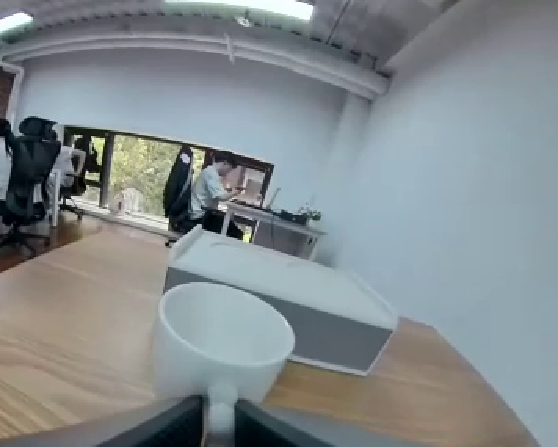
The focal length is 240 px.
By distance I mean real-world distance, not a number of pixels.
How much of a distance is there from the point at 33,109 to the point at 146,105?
2.29 metres

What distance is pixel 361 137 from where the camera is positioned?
3040mm

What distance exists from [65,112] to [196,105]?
2247mm

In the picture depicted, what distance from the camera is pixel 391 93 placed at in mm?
2511

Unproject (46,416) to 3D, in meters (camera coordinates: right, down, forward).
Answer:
(-0.135, 0.111, 0.065)

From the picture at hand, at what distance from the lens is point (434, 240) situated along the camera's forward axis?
1374mm

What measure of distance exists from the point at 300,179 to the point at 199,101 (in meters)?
1.75

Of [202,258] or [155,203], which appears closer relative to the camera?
[202,258]

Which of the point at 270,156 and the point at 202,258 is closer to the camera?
the point at 202,258

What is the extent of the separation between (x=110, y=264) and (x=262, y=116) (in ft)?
10.91

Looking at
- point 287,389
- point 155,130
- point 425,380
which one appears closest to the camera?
point 287,389

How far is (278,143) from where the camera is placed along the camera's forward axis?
10.939ft

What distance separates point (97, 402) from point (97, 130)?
4320mm

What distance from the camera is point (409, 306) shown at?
1.35 m

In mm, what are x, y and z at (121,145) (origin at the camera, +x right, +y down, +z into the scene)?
(-2339, -1351, 3190)

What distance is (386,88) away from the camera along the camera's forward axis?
2651mm

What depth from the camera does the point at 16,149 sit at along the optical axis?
44.38 inches

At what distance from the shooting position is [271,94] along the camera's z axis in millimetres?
3208

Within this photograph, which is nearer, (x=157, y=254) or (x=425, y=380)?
(x=425, y=380)

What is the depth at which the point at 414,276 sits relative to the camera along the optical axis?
1.43 meters

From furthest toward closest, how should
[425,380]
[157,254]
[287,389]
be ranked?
[157,254] > [425,380] > [287,389]

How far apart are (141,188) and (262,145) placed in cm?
194.3

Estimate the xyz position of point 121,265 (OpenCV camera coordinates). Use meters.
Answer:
(-0.234, 0.055, 0.299)
